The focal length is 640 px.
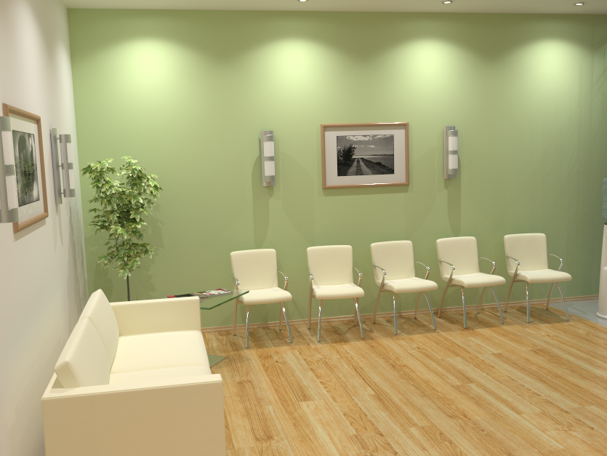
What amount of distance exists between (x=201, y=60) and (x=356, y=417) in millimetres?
3950

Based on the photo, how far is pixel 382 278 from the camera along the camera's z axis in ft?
23.0

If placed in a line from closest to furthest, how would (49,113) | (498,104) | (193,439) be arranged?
1. (193,439)
2. (49,113)
3. (498,104)

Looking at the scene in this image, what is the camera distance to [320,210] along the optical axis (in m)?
7.05

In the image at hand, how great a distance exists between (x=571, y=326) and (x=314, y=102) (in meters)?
3.57

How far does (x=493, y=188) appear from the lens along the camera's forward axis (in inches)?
294

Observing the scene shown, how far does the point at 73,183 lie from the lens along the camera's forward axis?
4959mm

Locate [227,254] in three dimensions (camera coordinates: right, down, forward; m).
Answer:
(-0.82, 0.29, 6.88)

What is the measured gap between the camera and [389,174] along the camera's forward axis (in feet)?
23.5

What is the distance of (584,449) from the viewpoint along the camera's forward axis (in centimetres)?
399

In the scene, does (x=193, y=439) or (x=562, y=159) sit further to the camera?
(x=562, y=159)

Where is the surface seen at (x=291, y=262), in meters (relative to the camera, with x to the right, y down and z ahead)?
(-0.13, 0.37, 7.04)

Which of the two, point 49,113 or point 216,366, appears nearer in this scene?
point 49,113

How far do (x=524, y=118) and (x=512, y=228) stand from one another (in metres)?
1.27

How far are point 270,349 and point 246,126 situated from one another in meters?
2.33

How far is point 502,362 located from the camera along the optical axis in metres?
5.65

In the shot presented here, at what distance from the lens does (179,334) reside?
492cm

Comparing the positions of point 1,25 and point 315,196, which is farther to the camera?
point 315,196

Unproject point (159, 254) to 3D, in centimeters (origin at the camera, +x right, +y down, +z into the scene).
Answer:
(-151, 27, 672)

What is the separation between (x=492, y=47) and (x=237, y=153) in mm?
3108

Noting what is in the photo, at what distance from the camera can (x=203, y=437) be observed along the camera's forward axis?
10.6ft

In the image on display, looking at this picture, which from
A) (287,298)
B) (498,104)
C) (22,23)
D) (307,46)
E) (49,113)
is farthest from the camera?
(498,104)

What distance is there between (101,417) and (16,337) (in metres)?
0.71
